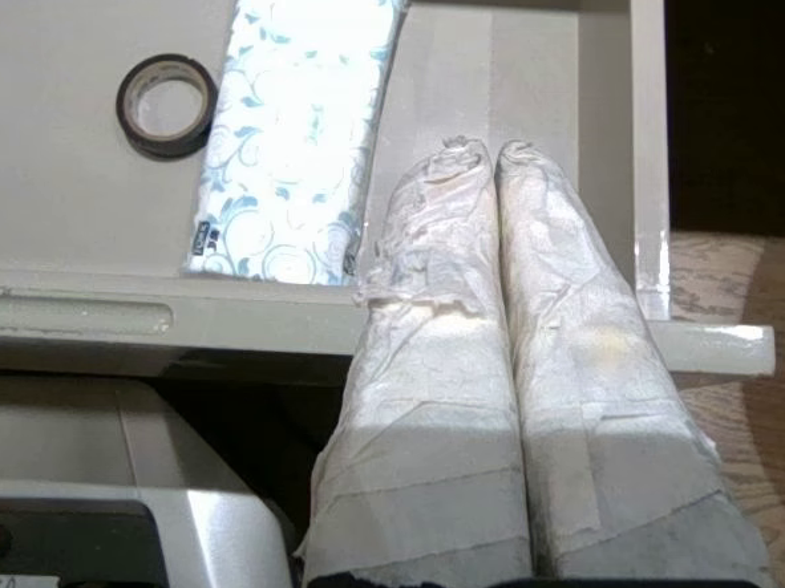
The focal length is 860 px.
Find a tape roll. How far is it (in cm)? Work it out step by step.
Location: (162, 69)
Edges: (166, 53), (166, 159)
Apparent span = 159 − 53 = 106 px
True span ≈ 7.0 cm
Distance = focal length × true span ÷ apparent span = 860 × 7.0 ÷ 106 = 56.8 cm
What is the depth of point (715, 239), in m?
0.915
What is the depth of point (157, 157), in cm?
54.6
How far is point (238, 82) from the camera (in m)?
0.524
